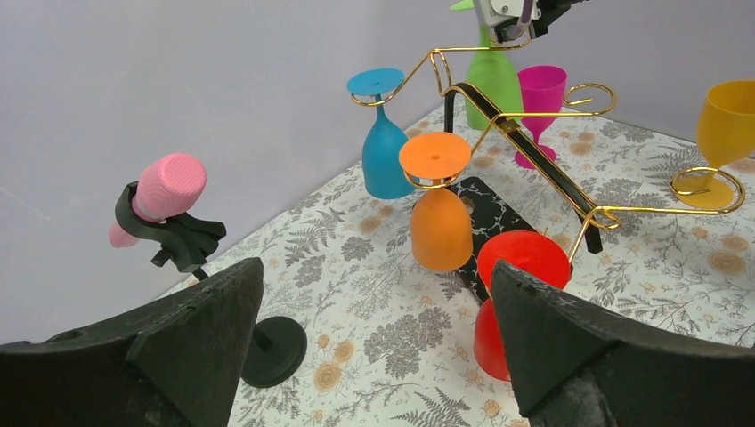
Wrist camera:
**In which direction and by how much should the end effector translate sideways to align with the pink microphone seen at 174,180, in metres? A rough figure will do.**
Left by 0.15 metres

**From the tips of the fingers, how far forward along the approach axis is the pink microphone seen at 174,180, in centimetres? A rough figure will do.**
13 centimetres

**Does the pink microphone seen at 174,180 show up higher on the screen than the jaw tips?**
Yes

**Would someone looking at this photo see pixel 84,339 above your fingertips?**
No

